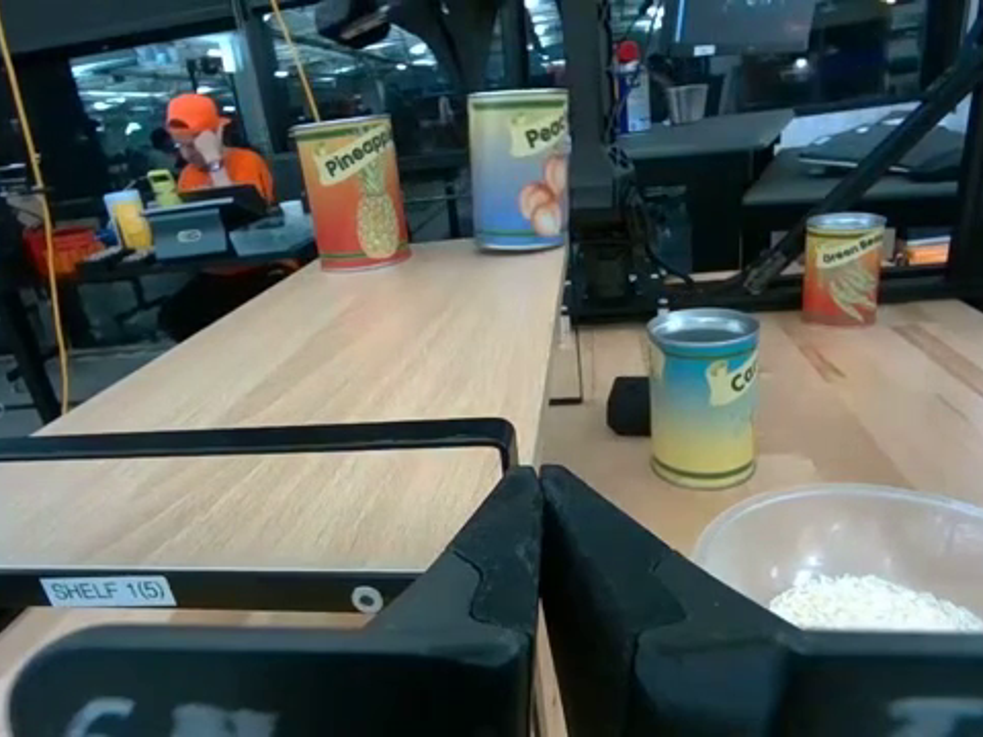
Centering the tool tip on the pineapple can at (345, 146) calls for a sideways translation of 94 millimeters to the left.
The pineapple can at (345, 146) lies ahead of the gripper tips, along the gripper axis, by 364 millimeters.
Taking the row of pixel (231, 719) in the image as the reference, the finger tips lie above it.
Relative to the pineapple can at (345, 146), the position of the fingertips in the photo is lower.
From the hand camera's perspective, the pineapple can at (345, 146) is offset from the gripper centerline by 48 millimeters up.
